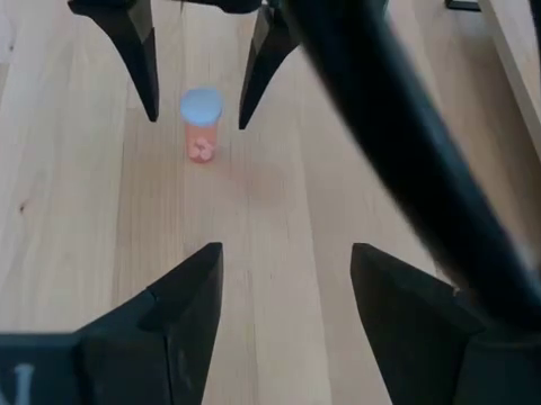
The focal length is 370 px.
1. What is the distance between the camera and point 80,25? No need to be exact. Reply in plain English.
It's 310 millimeters away.
2. Based on this photo, what's the distance between point 286,48 and the upright pink bottle at 201,124? No need to be exact. Reply in plain English.
I'd say 69 millimeters.
3. what's the real distance point 328,230 to point 80,25
No need to be exact. Reply in plain English.
It comes to 274 millimeters.
